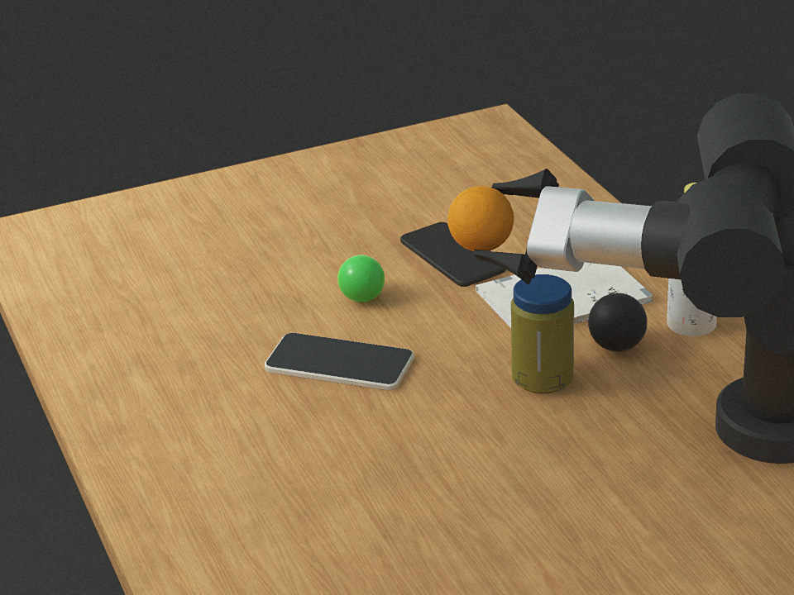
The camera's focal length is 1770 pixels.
- please estimate depth for the jar near <542, 334>
- ~1.90 metres
- Depth reading at the ball near <361, 278>?
- ~2.10 metres
- Is the phone near <449, 255> farther from the camera than the surface at <734, 435>, or is it the other way around?
- The phone near <449, 255>
- Say whether the surface at <545, 68> sits closer to the lens than the surface at <783, 200> does.
- No
